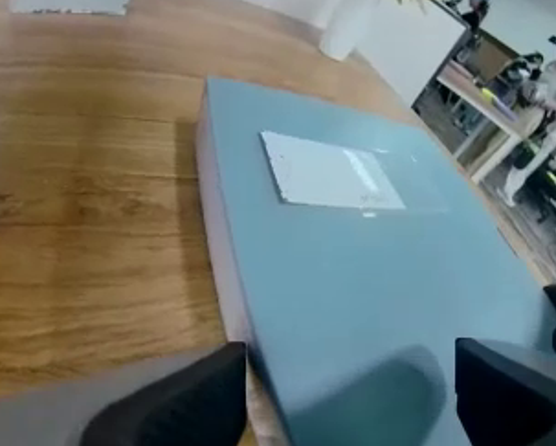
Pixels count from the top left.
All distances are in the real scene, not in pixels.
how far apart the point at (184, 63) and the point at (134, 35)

9 cm.

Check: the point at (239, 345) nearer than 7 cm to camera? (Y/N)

N.

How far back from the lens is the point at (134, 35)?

30 cm.

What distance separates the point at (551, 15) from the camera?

204 cm.

